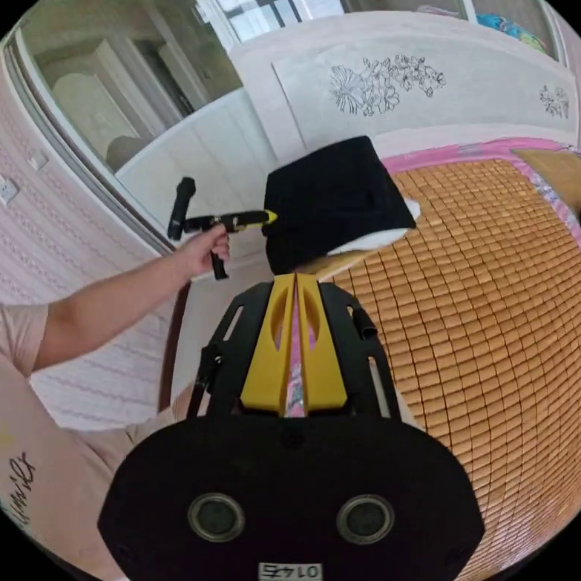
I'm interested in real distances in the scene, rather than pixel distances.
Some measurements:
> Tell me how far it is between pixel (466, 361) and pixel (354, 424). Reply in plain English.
Straight-line distance, pixel (466, 361) to pixel (354, 424): 0.388 metres.
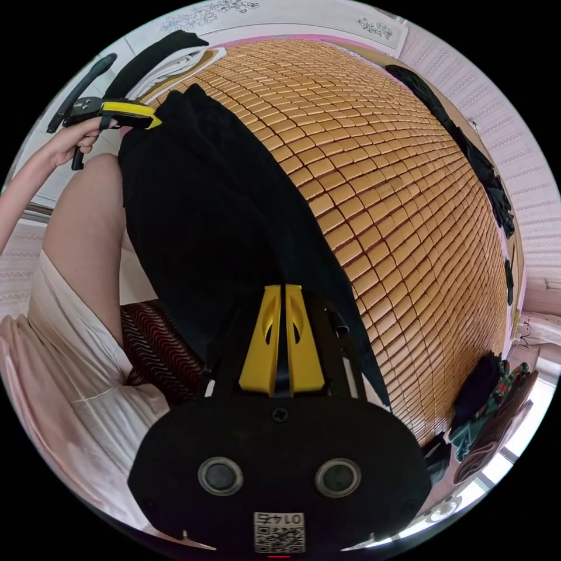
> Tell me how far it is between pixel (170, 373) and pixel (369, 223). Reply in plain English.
Straight-line distance, pixel (170, 373) to pixel (369, 223): 0.562 metres.
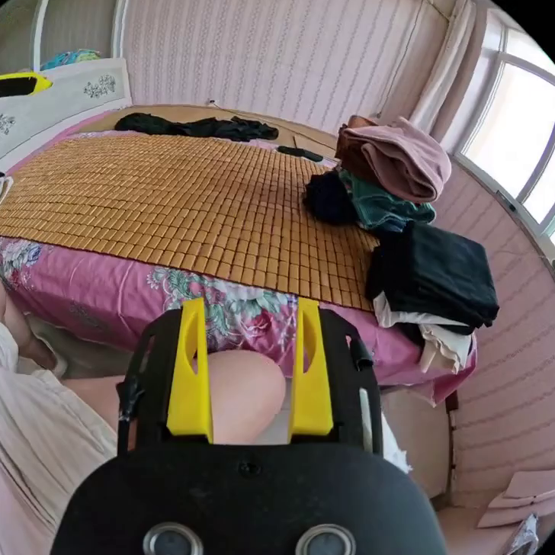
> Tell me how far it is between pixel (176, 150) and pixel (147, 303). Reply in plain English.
Straight-line distance, pixel (176, 150) to pixel (147, 303): 0.816 metres.
